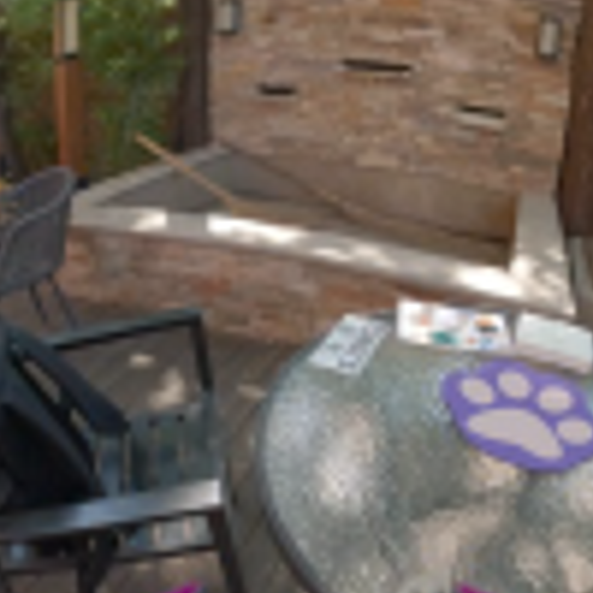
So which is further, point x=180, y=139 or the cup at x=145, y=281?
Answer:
I don't see the cup anywhere in the frame.
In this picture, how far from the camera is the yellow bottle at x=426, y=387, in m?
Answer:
I don't see any yellow bottle in this image.
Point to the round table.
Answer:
x=406, y=501
